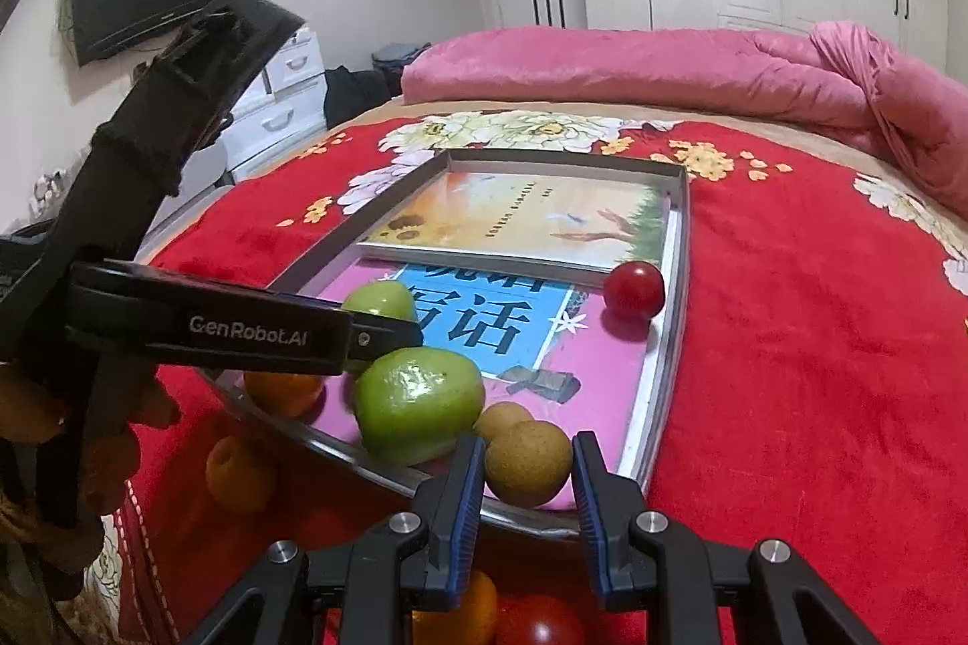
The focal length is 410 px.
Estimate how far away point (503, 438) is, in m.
0.12
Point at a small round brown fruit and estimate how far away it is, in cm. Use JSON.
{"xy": [527, 462], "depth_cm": 10.7}
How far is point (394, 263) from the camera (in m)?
0.27
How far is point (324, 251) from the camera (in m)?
0.25
